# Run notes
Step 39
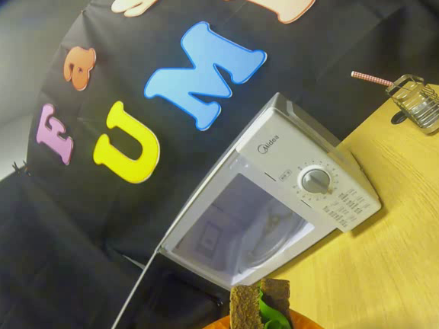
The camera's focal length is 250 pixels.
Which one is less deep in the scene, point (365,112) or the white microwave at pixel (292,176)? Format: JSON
{"answer": "white microwave at pixel (292,176)"}
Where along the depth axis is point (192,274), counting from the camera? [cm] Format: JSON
{"answer_cm": 46.6}
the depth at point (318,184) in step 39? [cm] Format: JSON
{"answer_cm": 31.8}
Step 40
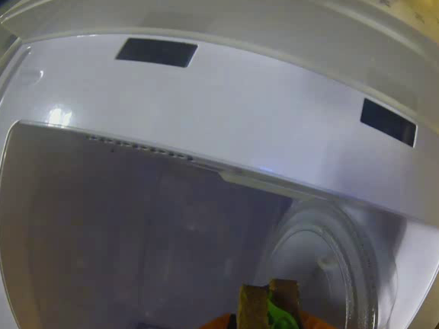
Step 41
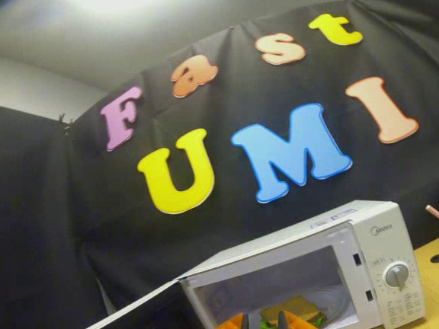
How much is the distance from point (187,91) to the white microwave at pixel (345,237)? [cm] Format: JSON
{"answer_cm": 96.4}
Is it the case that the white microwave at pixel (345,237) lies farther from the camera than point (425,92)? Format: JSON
{"answer": false}
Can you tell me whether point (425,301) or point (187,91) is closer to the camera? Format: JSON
{"answer": "point (425,301)"}
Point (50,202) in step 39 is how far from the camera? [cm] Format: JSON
{"answer_cm": 114.8}
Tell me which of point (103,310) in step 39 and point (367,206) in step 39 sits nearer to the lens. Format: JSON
{"answer": "point (367,206) in step 39"}
